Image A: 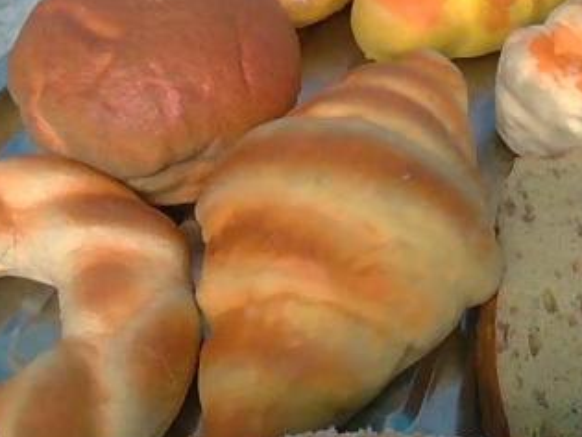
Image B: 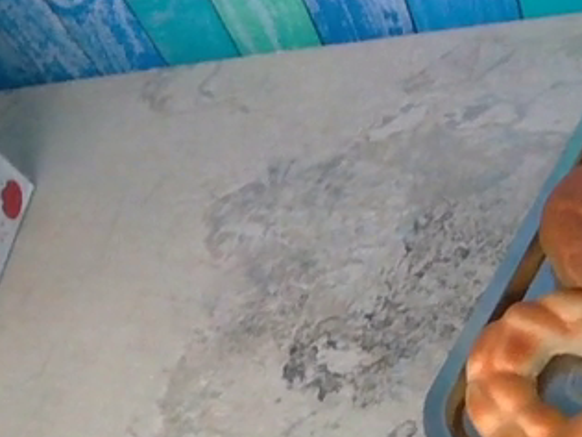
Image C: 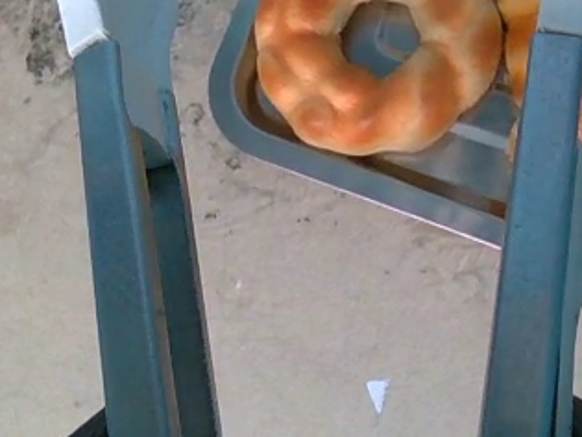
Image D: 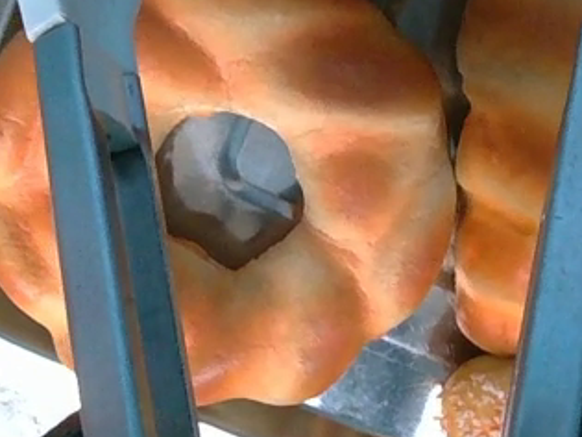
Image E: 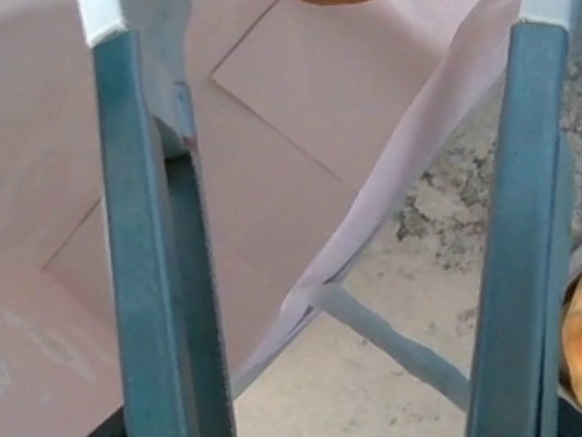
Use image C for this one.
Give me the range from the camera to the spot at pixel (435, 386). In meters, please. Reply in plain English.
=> Roughly 0.300 meters from the viewpoint.
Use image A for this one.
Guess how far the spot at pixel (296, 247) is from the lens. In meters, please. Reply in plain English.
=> Roughly 0.169 meters.
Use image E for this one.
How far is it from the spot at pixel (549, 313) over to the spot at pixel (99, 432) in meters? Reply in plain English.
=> Somewhere around 0.051 meters.
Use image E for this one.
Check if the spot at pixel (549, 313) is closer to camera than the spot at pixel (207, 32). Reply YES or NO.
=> YES
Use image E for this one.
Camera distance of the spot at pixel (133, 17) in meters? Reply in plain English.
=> I'd say 0.093 meters.
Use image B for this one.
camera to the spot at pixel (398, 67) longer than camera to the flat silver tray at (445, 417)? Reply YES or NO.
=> YES
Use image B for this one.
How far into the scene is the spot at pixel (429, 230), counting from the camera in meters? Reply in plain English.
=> It's roughly 0.492 meters from the lens.
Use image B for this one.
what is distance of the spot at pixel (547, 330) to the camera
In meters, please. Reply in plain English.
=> 0.387 meters.
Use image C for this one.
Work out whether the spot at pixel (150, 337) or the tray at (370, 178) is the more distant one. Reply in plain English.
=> The tray at (370, 178), by depth.
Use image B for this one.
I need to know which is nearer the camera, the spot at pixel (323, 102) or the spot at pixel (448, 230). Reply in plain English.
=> The spot at pixel (448, 230) is the nearer one.
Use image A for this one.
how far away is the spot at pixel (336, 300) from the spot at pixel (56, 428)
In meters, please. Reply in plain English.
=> I get 0.066 meters.
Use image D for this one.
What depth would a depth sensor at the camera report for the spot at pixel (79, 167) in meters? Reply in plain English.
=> The depth is 0.087 meters.
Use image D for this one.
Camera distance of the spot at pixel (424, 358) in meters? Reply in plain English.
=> It's 0.187 meters away.
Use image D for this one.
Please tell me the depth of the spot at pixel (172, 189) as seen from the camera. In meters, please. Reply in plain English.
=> About 0.177 meters from the camera.
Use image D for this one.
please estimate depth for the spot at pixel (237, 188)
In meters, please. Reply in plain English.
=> It's about 0.177 meters away.
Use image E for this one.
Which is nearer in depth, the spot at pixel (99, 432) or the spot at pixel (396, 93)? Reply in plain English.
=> It looks like the spot at pixel (99, 432) is nearer.
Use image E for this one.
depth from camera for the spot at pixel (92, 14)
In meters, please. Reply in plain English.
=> The camera is 0.092 meters from the spot at pixel (92, 14).
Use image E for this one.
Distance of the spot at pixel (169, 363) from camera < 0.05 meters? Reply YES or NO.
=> NO
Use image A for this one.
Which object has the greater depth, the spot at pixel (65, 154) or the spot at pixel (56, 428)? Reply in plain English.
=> The spot at pixel (65, 154) is further away.
